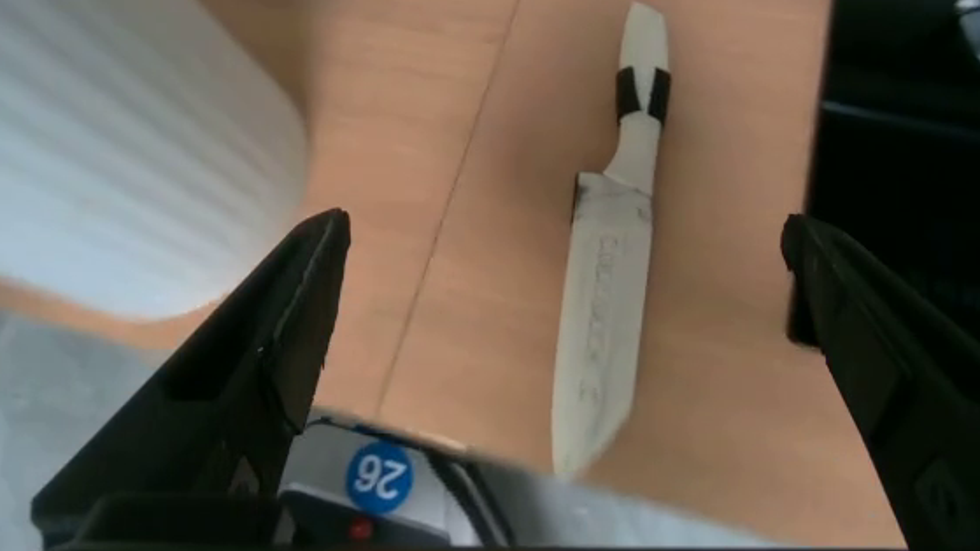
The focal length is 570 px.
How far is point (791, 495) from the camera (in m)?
0.26
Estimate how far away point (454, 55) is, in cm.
35.1
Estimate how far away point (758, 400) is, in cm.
27.0
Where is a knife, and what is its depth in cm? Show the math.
Pixel: (610, 279)
Opposite edges: (570, 236), (650, 245)
Size in pixels = sqrt((650 - 570)^2 + (245 - 236)^2) = 81 px
True size: about 4.2 cm
Depth = focal length * true size / size in pixels = 570 * 4.2 / 81 = 29.6 cm
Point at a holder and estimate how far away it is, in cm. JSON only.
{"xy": [113, 137], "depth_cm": 21.2}
